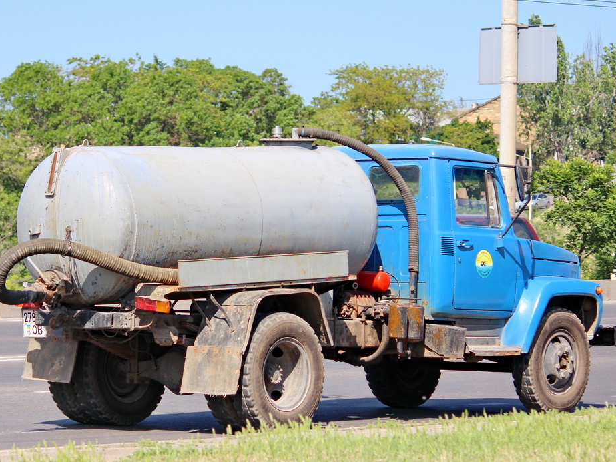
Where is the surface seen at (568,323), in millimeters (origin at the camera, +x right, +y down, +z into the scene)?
(2644, 937, 9325)

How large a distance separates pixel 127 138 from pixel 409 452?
147 feet

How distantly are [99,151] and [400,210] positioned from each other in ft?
10.1

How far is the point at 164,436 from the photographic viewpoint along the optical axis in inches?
306

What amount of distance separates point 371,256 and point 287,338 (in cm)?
175

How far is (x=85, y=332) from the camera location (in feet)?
24.7

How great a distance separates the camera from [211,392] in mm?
6991

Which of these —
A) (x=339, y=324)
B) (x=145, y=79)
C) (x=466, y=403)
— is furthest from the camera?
(x=145, y=79)

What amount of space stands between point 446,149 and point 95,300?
12.3ft

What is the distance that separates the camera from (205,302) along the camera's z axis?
7.46 metres

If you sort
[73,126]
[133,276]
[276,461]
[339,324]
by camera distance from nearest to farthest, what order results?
[276,461] < [133,276] < [339,324] < [73,126]

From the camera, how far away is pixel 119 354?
776 cm

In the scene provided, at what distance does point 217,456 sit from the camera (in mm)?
5905

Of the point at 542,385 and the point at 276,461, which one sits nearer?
the point at 276,461

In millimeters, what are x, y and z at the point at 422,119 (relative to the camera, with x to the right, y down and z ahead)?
(8987, -8699, 72090)

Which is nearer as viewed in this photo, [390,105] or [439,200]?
[439,200]

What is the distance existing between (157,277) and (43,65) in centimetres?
4194

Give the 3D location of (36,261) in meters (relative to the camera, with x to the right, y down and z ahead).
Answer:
(-2.18, 0.24, 7.42)

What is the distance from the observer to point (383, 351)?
842cm

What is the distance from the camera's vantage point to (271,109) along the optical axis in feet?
188

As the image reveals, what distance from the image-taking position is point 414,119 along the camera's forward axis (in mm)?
72842

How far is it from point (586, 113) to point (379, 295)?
70024 mm
